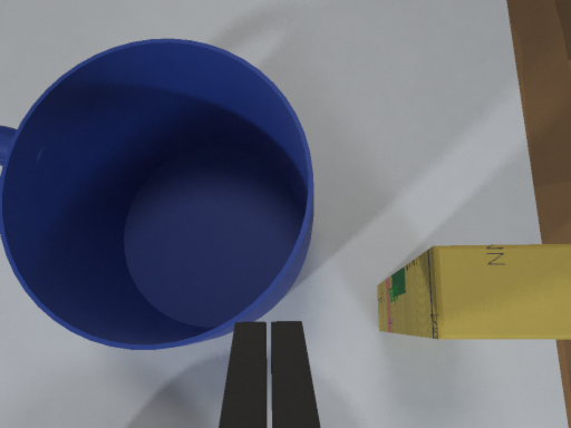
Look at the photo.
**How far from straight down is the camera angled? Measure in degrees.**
13 deg

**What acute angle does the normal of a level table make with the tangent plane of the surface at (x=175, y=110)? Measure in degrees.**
3 deg

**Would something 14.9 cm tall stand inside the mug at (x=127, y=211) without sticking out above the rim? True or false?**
false

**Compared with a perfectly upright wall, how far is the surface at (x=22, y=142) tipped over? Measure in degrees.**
1 deg

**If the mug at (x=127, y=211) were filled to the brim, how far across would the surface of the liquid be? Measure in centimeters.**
7.9 cm

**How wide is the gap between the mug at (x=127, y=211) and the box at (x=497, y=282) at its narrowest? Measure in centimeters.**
2.6 cm

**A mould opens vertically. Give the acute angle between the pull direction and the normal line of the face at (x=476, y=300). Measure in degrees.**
0 deg

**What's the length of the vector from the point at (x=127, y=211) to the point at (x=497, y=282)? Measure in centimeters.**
15.3 cm

